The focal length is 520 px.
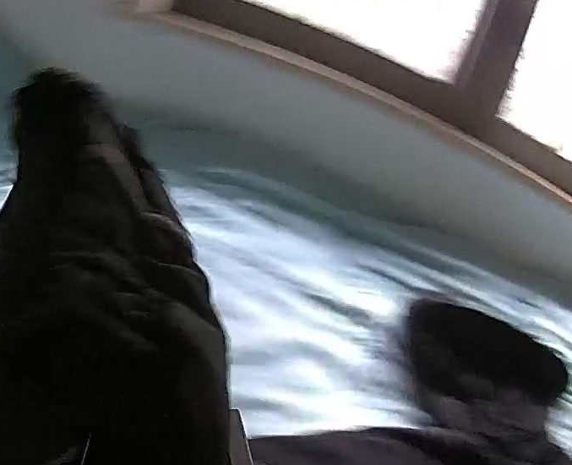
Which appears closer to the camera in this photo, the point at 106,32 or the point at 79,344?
the point at 79,344

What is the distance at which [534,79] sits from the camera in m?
0.984

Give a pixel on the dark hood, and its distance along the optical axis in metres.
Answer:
[481,360], 0.571 metres

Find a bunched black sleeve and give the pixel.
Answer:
[92,318]

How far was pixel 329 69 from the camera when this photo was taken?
0.851 meters

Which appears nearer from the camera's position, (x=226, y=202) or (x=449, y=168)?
(x=226, y=202)

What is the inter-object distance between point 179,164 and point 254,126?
166mm

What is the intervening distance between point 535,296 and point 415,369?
0.471m

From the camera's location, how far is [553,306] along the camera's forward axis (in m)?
0.890

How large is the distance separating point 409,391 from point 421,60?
68.8 cm

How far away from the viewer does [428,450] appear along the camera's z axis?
405mm

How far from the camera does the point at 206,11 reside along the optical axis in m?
0.882

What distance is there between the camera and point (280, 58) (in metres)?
0.804

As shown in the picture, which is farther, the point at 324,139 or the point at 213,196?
the point at 324,139

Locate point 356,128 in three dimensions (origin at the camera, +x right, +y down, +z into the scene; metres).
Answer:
(0.121, -0.174, 0.857)

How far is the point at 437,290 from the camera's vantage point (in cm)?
75.6

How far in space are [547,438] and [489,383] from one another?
10.2 centimetres

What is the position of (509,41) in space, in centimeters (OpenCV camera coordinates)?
(46.7, -38.7, 93.8)

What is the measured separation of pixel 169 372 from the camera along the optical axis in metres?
0.083
